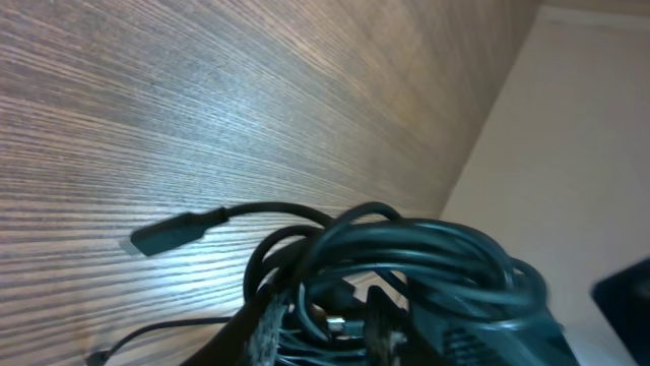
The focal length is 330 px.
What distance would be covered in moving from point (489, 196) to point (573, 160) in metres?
0.175

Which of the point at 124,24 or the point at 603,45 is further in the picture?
the point at 603,45

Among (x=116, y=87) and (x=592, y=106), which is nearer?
(x=116, y=87)

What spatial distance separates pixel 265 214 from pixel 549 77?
2.387ft

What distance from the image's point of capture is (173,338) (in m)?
0.268

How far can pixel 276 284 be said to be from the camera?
0.306ft

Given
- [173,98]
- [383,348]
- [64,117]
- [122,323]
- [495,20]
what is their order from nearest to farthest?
1. [383,348]
2. [64,117]
3. [173,98]
4. [122,323]
5. [495,20]

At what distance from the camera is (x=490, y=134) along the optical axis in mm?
760

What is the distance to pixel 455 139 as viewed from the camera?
2.084 ft

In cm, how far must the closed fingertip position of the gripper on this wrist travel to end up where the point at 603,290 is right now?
13.7

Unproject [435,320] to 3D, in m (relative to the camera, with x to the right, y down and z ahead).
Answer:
(0.038, 0.047, 0.113)

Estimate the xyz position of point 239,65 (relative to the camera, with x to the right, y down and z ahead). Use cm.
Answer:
(-5.6, -7.6, 21.1)

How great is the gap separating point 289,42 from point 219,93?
2.57 inches

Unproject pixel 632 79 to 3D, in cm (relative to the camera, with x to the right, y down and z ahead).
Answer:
(59.4, -20.2, 63.2)

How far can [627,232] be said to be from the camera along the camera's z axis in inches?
24.08

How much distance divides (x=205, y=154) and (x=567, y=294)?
0.750m

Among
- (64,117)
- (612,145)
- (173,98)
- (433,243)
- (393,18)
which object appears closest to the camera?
(433,243)

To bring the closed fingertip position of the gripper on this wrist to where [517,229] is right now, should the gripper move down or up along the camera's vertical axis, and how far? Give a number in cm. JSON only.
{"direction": "down", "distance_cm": 6.4}

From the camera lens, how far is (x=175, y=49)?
17.7 centimetres

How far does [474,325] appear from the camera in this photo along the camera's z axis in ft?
0.362

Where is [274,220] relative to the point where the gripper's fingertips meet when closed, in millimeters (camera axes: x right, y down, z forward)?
(-46, 0, 211)

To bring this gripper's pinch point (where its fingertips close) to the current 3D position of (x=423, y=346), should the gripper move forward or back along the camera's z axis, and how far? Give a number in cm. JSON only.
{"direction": "back", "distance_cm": 3.5}

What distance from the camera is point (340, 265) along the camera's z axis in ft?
0.318

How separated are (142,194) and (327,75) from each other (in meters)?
0.170

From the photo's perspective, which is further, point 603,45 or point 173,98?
point 603,45

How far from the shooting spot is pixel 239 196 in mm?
259

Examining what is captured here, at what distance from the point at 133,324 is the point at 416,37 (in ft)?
1.242
